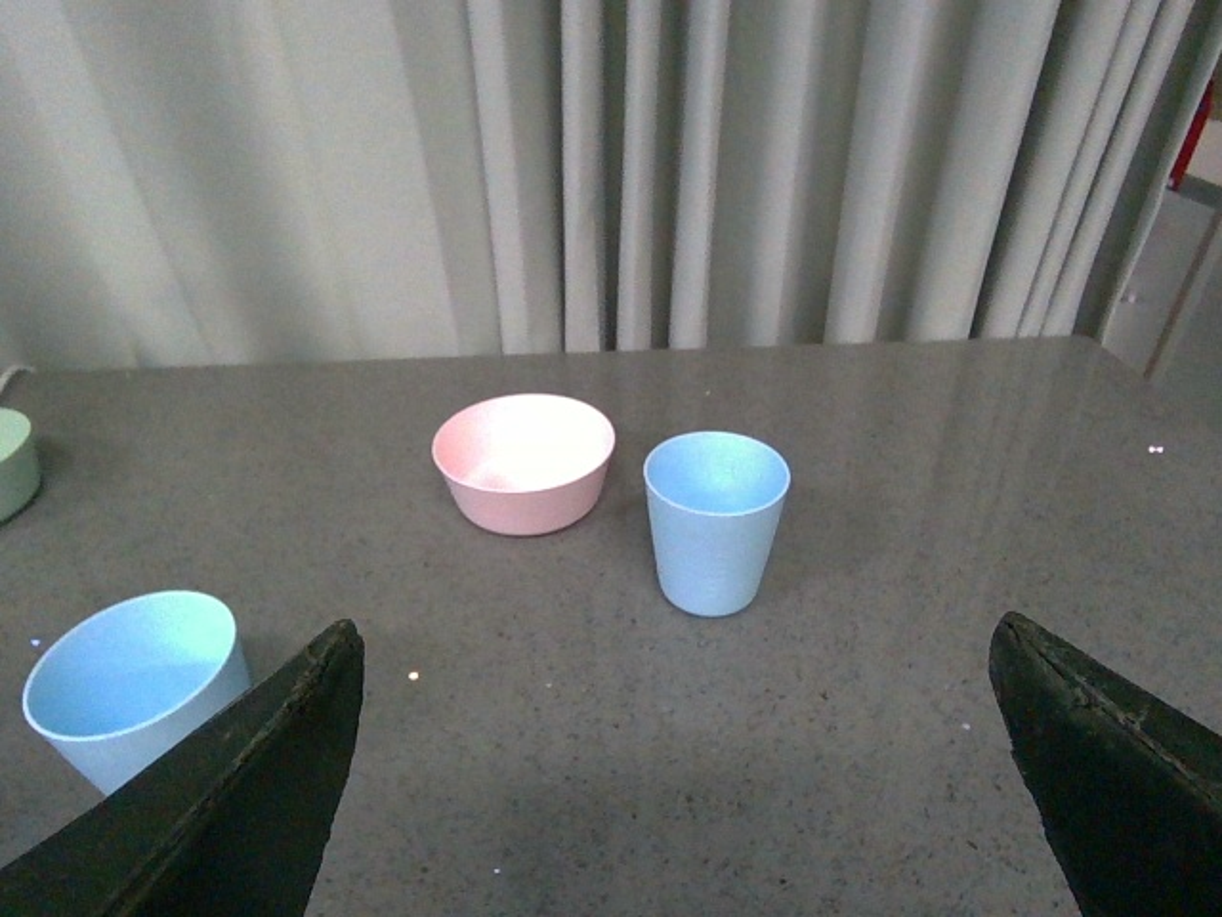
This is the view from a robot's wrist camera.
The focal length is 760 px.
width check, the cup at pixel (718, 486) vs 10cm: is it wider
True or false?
false
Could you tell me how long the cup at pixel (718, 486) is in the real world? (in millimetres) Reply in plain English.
The physical length of the cup at pixel (718, 486) comes to roughly 104mm.
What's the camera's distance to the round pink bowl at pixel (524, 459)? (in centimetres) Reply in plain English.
The camera sees the round pink bowl at pixel (524, 459) at a depth of 56.0cm.
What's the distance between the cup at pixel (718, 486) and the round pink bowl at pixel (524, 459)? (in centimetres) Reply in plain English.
The cup at pixel (718, 486) and the round pink bowl at pixel (524, 459) sit about 17.0cm from each other.
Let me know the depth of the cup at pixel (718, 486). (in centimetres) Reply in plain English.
The cup at pixel (718, 486) lies at roughly 44.8cm from the camera.
